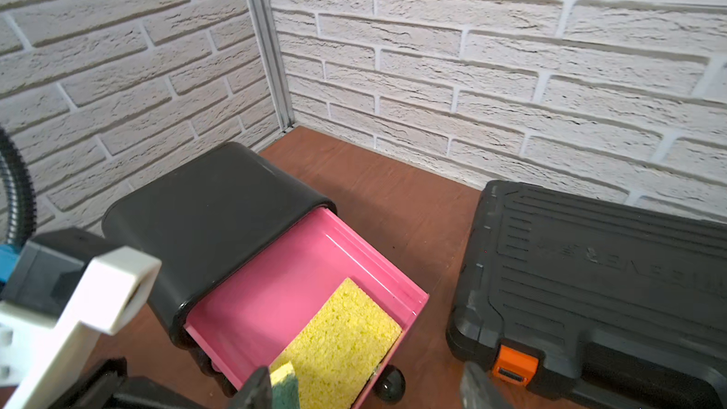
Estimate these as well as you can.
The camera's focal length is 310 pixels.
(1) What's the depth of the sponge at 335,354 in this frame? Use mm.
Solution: 291 mm
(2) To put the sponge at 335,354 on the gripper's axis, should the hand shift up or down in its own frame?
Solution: down
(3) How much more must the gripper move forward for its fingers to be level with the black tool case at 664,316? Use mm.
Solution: 186 mm
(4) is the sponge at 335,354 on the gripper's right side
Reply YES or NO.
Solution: NO
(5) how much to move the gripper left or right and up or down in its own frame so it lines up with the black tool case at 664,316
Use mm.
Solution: 314 mm right, then 156 mm down
